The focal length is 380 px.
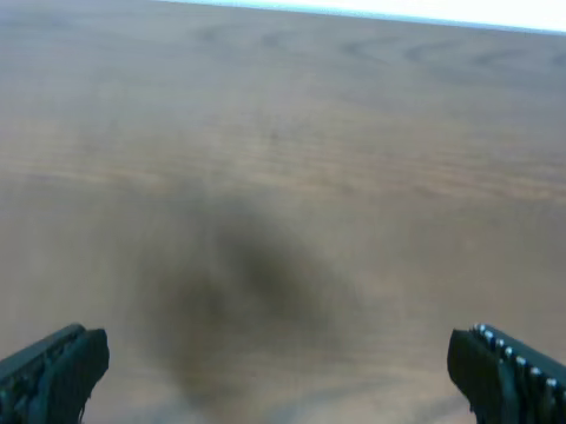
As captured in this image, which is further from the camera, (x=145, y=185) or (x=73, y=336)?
(x=145, y=185)

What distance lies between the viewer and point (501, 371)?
8.2 cm

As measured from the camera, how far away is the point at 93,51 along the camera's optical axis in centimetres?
46.9

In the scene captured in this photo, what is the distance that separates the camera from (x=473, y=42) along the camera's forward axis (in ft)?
1.897

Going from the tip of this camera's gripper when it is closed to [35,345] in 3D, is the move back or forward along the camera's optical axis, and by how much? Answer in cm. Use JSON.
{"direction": "back", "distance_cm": 1.7}

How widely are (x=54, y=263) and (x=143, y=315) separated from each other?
3.54 inches

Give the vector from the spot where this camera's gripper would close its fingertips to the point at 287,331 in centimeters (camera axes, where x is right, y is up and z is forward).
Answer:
(0.5, -6.3, 21.4)

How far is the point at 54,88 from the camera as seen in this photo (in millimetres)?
427

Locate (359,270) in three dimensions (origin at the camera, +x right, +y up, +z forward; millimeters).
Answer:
(69, -53, 347)

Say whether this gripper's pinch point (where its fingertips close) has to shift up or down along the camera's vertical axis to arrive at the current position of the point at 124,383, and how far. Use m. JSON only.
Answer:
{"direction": "down", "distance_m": 0.090}

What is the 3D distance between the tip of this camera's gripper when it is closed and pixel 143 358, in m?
0.229

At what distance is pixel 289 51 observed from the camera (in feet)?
1.681

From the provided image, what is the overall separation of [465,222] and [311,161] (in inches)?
6.65

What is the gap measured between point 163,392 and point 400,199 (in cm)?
28.0

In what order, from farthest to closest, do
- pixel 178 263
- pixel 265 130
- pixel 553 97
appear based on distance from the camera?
pixel 553 97
pixel 265 130
pixel 178 263

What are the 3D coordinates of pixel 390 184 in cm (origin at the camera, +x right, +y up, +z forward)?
(11.4, 2.9, 40.6)

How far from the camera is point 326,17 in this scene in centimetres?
56.9

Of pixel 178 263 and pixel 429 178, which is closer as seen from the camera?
pixel 178 263

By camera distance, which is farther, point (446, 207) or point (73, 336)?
point (446, 207)

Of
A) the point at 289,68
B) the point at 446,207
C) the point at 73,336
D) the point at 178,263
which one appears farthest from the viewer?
the point at 289,68

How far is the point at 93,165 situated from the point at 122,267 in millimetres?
119

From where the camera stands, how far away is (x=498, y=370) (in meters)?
0.083

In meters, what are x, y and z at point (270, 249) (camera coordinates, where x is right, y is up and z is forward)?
(-0.011, -0.034, 0.348)

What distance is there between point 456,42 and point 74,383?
2.120 ft

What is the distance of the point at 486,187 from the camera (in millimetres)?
420

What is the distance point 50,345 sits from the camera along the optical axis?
0.080 metres

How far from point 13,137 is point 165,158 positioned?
6.12 inches
